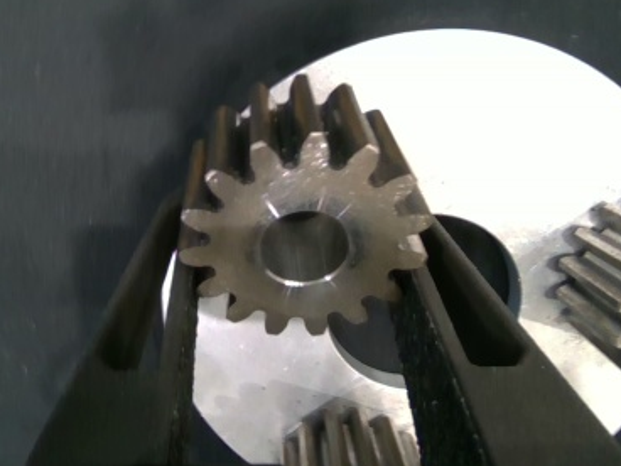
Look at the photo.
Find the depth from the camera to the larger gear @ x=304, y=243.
approximately 104 mm
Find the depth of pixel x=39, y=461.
approximately 63 mm
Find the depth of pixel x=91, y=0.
approximately 125 mm
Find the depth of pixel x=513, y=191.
approximately 136 mm
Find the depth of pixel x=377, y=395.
approximately 150 mm
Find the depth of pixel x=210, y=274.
approximately 97 mm
